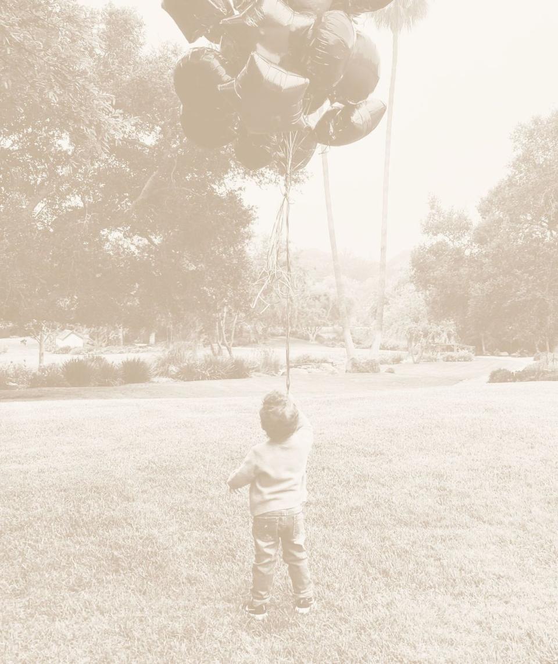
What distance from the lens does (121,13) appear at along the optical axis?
42.8ft

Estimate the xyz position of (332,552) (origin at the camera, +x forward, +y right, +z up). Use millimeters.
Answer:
(4070, 388, -1611)

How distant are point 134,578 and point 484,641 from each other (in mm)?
2214

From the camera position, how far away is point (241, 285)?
14922 mm

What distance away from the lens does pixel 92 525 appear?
467 centimetres

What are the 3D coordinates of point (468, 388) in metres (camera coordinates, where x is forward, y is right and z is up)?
(13.90, 4.73, -1.41)

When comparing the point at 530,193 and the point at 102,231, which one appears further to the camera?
the point at 530,193

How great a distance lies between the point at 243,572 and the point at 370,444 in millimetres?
3604

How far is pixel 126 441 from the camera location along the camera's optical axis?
7.78m

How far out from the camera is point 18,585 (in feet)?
12.1

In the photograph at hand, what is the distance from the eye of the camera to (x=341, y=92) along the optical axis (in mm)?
3912

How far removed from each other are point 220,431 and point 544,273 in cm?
1515

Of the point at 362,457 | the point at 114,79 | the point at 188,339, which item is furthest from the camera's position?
the point at 188,339

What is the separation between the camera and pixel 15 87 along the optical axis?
7145 millimetres

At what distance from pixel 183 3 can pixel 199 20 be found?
0.13m

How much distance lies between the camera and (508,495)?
17.3ft

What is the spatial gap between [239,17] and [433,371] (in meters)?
25.0

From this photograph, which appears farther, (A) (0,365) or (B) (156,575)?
(A) (0,365)

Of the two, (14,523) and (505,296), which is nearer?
(14,523)

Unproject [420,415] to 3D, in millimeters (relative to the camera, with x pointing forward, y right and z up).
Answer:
(8992, 2283, -1345)

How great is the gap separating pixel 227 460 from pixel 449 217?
62.9ft

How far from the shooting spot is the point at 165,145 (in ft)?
43.3

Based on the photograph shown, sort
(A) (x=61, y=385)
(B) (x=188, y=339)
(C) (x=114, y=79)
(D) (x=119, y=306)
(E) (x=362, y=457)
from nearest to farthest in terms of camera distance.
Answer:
(E) (x=362, y=457) → (C) (x=114, y=79) → (D) (x=119, y=306) → (A) (x=61, y=385) → (B) (x=188, y=339)
